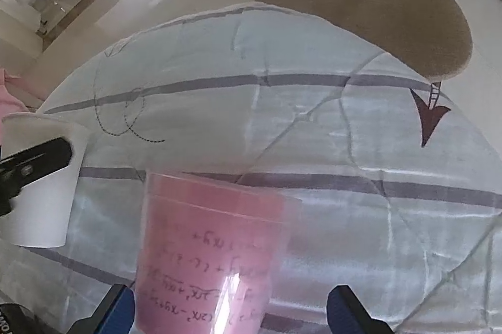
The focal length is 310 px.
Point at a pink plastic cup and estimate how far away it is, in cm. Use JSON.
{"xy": [210, 262], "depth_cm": 10.3}
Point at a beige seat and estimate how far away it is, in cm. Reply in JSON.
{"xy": [375, 13], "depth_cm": 44.8}
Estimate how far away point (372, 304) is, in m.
0.122
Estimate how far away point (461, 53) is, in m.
0.366
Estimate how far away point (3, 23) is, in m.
1.567
